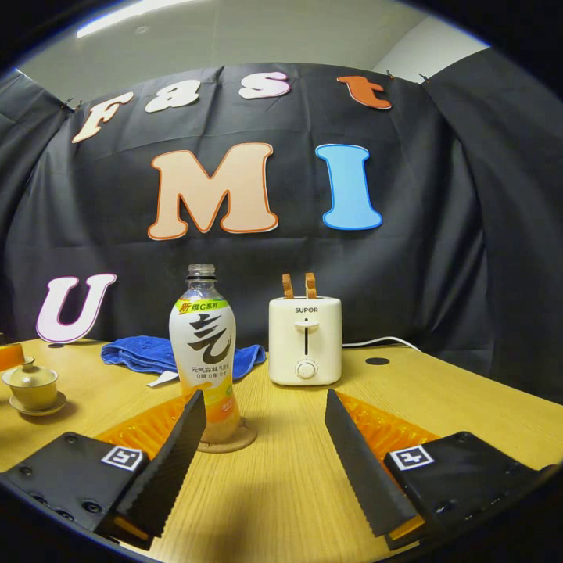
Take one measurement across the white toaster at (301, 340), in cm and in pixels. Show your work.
Physical size: about 13.2 cm
Opposite edges: (268, 340), (342, 340)
Size in the image = 342 - 268 = 74 px
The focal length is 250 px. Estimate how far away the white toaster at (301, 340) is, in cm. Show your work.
Distance from the camera = focal length * physical size / size in the image = 250 * 13.2 / 74 = 44.6 cm
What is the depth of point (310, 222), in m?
0.686
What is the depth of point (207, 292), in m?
0.242
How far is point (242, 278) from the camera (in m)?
0.715
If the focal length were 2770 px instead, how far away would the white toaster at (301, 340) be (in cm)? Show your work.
Distance from the camera = focal length * physical size / size in the image = 2770 * 13.2 / 74 = 494.1 cm
